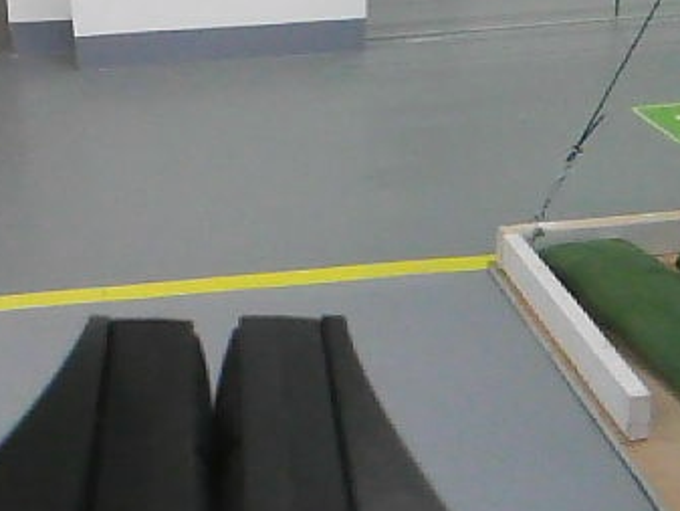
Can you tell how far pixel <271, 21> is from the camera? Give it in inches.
~124 inches.
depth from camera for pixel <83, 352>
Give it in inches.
~5 inches.
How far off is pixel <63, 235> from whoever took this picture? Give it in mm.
~2088 millimetres.
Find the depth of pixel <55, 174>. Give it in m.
~2.37 metres.
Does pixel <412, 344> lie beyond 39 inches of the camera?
Yes.
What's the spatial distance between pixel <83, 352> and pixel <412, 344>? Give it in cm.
~164 centimetres.
